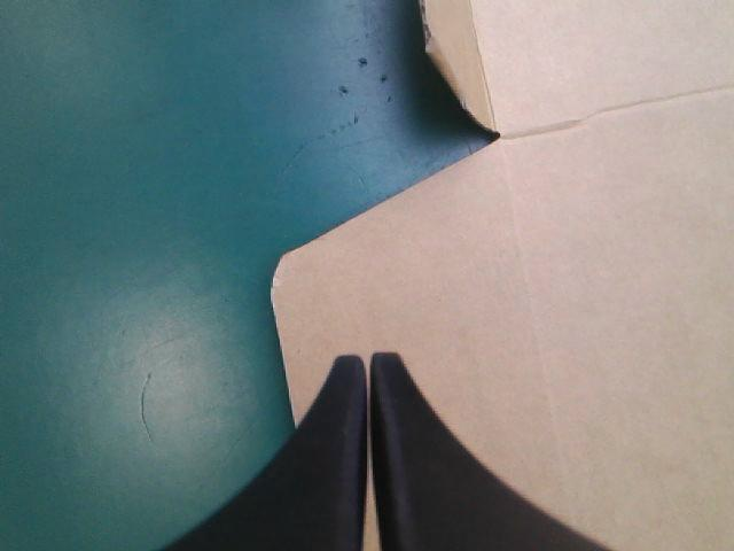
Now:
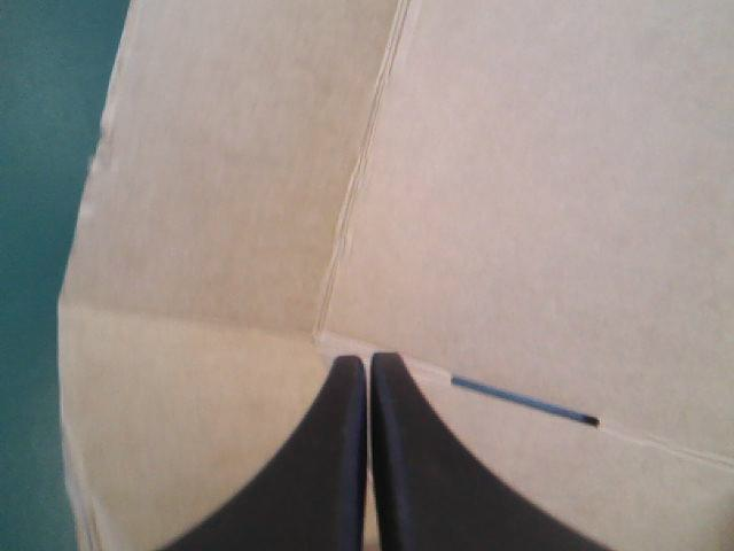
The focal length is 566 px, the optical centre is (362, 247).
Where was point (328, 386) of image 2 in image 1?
on the gripper
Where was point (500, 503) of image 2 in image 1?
on the gripper
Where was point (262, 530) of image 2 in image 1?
on the gripper
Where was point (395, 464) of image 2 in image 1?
on the gripper
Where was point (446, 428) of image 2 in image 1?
on the gripper
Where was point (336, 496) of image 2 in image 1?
on the gripper
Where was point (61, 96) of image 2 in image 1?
out of view
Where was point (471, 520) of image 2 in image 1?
on the gripper
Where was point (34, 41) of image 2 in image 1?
out of view
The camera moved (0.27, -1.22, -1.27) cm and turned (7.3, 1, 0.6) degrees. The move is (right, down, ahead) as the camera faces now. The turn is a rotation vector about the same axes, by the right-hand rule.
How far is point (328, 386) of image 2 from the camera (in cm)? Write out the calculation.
In image 1: it moves with the camera, so can't triangulate
Depth ≈ 10.0 cm
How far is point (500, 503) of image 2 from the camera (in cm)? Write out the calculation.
In image 1: it moves with the camera, so can't triangulate
Depth ≈ 6.7 cm
